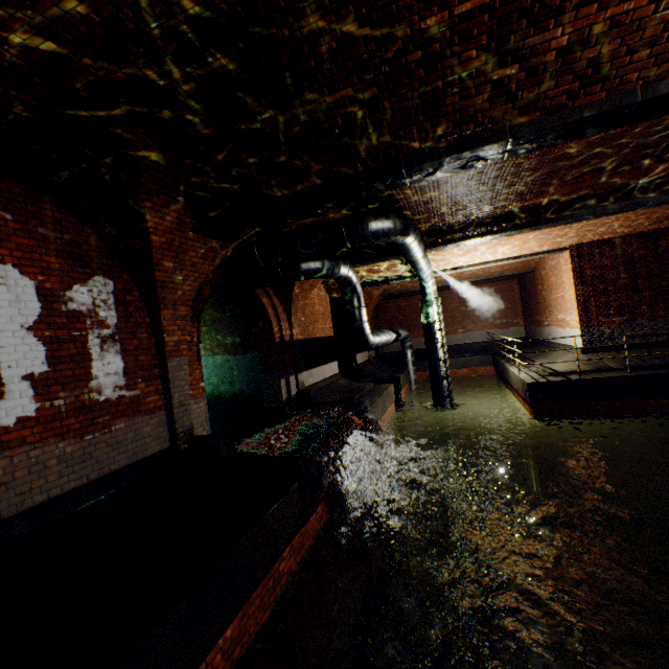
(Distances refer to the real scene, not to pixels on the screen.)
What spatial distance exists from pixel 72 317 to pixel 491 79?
19.4 feet

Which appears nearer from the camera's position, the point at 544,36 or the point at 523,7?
the point at 523,7

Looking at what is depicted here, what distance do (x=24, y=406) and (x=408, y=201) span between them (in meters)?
6.89

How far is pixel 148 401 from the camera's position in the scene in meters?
5.66

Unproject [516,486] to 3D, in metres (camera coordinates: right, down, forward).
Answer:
(7.25, 6.05, 13.30)

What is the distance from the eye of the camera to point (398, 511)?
11984 mm

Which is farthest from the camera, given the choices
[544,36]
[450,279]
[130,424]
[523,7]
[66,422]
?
[450,279]

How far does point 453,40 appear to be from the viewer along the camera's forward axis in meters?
2.98

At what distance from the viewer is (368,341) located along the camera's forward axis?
388 inches

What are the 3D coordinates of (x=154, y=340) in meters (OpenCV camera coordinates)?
(-3.19, 0.10, 5.92)

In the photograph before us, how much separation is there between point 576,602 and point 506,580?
1.58 m

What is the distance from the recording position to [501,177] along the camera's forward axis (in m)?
6.18

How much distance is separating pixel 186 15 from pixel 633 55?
4.07 meters

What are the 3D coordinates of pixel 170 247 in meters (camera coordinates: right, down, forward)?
(-2.68, -1.43, 5.48)

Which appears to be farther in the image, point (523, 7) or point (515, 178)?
point (515, 178)

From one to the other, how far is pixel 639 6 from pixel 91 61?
461cm

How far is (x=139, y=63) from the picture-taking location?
286cm

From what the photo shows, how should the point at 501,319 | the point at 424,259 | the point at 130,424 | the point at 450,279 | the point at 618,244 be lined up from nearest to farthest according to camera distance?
the point at 130,424, the point at 424,259, the point at 618,244, the point at 450,279, the point at 501,319

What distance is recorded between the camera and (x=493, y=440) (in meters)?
18.9

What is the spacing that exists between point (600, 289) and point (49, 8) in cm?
1495

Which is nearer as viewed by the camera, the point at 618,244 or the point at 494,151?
the point at 494,151

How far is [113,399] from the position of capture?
200 inches

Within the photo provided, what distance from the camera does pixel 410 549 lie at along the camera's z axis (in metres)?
10.5
